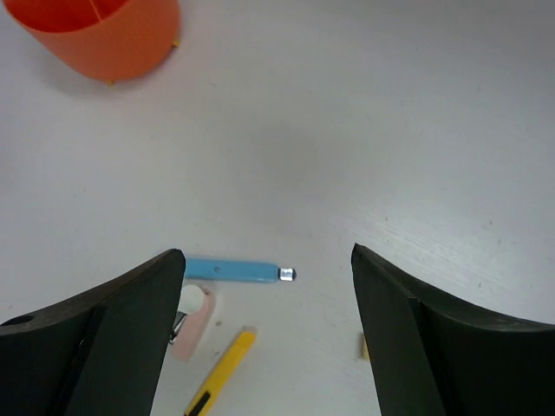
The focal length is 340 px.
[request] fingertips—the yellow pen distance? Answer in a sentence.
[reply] I estimate 218mm.
